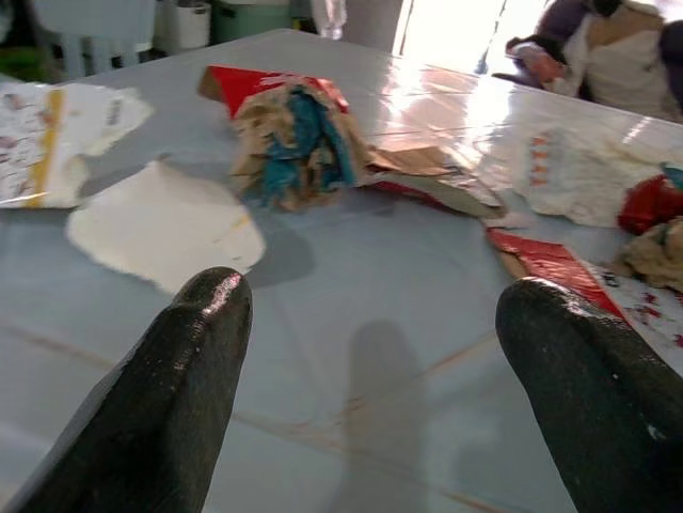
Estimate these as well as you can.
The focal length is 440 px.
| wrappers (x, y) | x=295, y=150 |
